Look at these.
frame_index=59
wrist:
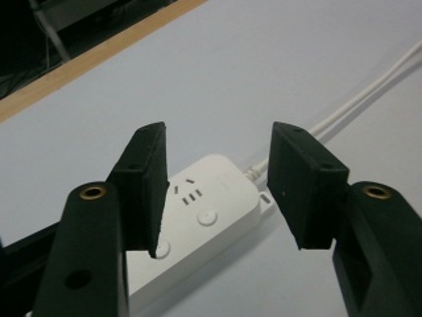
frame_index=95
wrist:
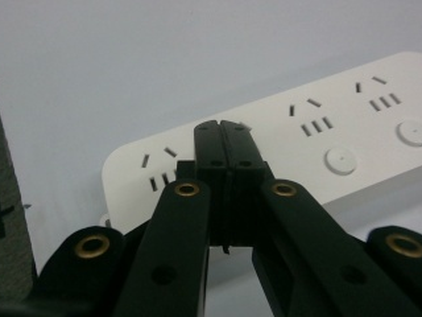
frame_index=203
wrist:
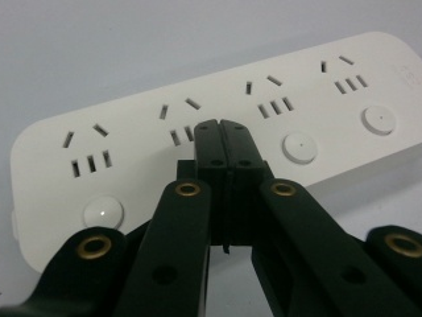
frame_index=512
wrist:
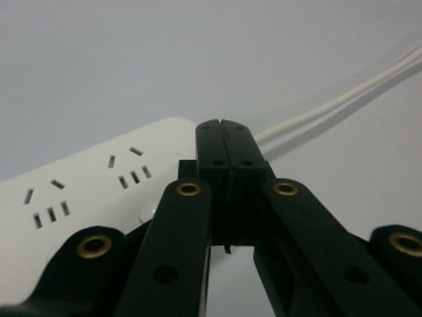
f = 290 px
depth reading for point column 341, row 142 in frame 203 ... 12.8 centimeters
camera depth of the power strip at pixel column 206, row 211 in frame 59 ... 22.0 centimeters
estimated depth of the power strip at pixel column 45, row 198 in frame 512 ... 13.4 centimeters
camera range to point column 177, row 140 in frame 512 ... 16.2 centimeters
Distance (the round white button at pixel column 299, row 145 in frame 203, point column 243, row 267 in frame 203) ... 6.2 centimeters
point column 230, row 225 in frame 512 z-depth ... 8.4 centimeters
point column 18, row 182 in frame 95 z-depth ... 18.4 centimeters
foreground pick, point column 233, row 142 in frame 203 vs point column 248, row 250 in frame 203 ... point column 233, row 142 in frame 203
